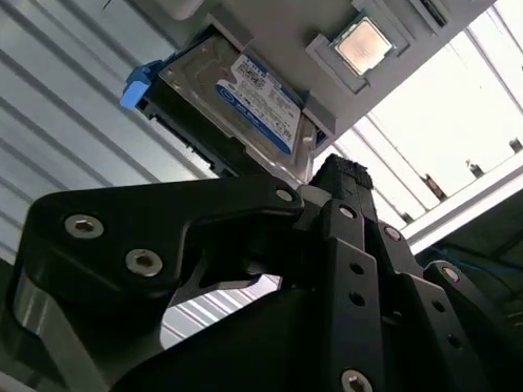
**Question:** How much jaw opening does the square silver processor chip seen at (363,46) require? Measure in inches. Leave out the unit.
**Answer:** 1.3

